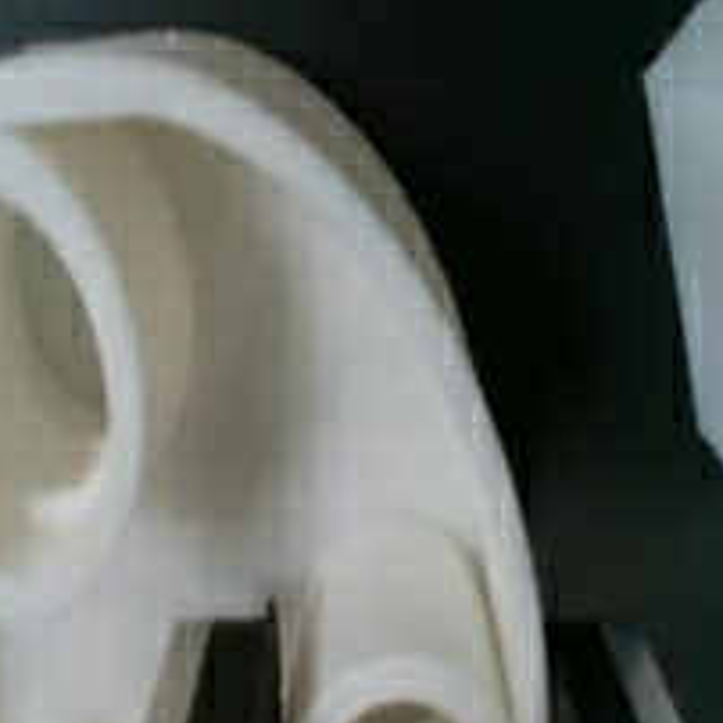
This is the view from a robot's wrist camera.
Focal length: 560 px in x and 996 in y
The spot at pixel <162, 26> is at a depth of 0.084 metres.
The spot at pixel <552, 420> sits 0.094 metres from the camera.
The direct distance between the spot at pixel <552, 420> and the spot at pixel <162, 26> works out to 0.070 metres.
In this image, the depth of the spot at pixel <706, 291> is roughly 0.081 metres.
The spot at pixel <567, 245> and the spot at pixel <570, 427> sit about 0.017 metres from each other.
From where the picture was taken, the spot at pixel <545, 309> is about 0.090 metres away.
As far as I can tell, the spot at pixel <567, 245> is 0.088 metres from the camera.
